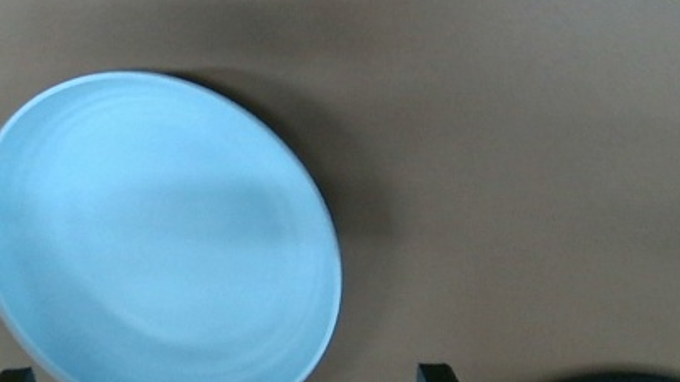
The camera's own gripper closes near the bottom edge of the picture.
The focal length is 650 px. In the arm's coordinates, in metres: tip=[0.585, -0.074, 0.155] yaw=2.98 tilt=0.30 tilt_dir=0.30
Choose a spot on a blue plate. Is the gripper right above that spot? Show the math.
Blue plate: pixel (157, 244)
Going straight down, the gripper lands at: (334, 183)
Gap right in the picture ~ -0.096 m
Gap up in the picture ~ -0.040 m
Picture right, in the arm's axes = (cos(yaw), sin(yaw)) = (cos(2.98), sin(2.98)) = (-0.987, 0.161)
Picture up, in the arm's axes = (-sin(yaw), cos(yaw)) = (-0.161, -0.987)
Move = gap right * picture right + gap up * picture up = -0.096 * (-0.987, 0.161) + (-0.040) * (-0.161, -0.987) = (0.101, 0.024) m
Target = tip + move = (0.585, -0.074) + (0.101, 0.024) = (0.686, -0.050) m
Distance to move = sqrt(0.101**2 + 0.024**2) = 0.104 m
Lined up (within 0.02 m)? 0.104 >= 0.02, so no
